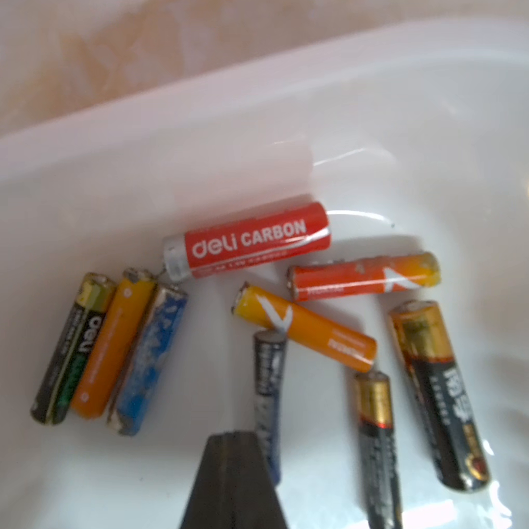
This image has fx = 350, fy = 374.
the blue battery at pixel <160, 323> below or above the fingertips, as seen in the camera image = above
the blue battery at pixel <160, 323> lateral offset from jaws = 2.0 cm left
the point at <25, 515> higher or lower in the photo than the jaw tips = lower
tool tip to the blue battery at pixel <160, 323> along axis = 2.1 cm
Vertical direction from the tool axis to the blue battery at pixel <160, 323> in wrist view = up
